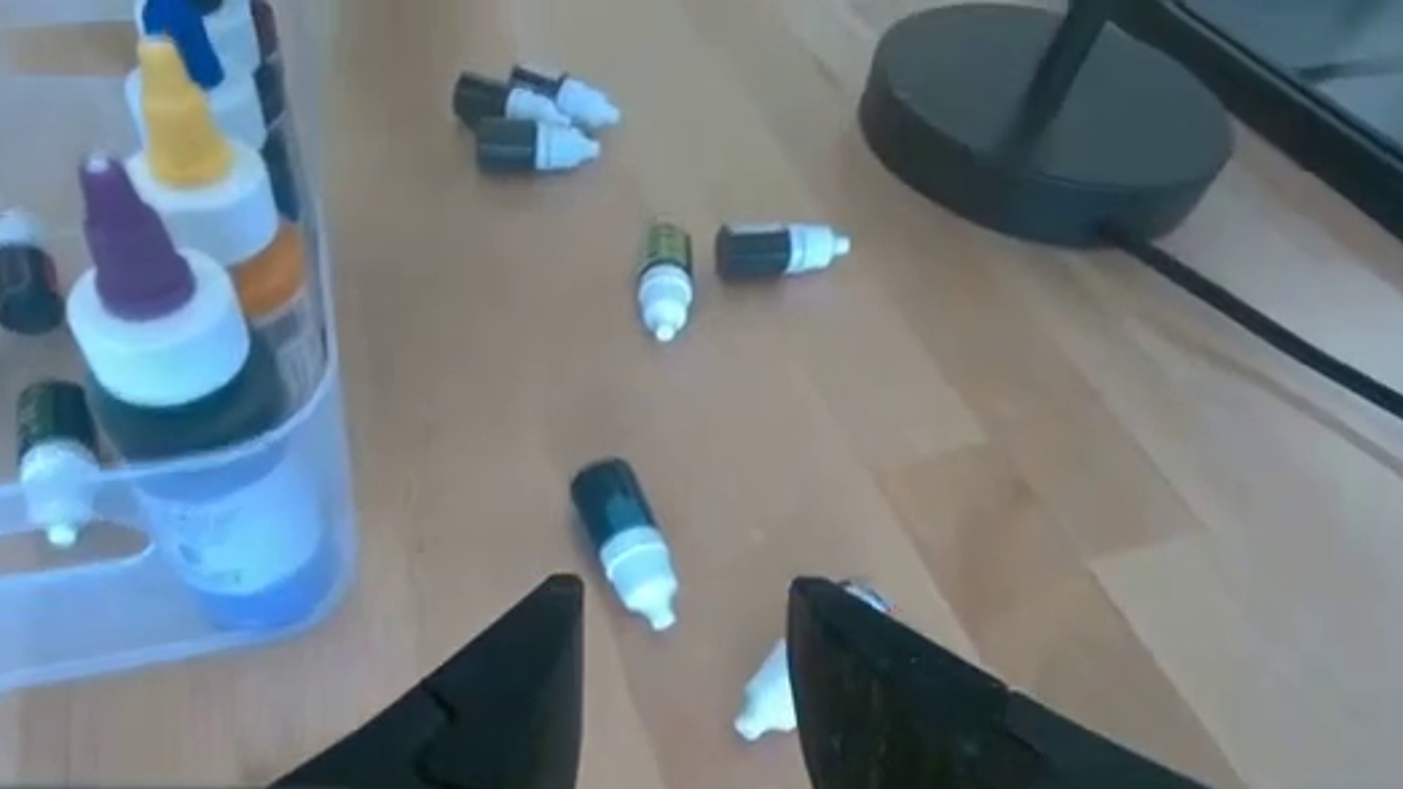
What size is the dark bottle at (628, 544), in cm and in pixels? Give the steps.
True size ≈ 4.9 cm
Edges: (593, 466), (665, 627)
Size in pixels = √((665 - 593)² + (627 - 466)²) = 176 px
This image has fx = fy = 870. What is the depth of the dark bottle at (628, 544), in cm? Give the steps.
Depth = focal length · true size / size in pixels = 870 · 4.9 / 176 = 24.2 cm
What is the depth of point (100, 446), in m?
0.237
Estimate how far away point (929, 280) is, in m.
0.328
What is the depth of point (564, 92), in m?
0.360
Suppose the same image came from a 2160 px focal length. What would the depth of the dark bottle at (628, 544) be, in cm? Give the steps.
Depth = focal length · true size / size in pixels = 2160 · 4.9 / 176 = 60.1 cm
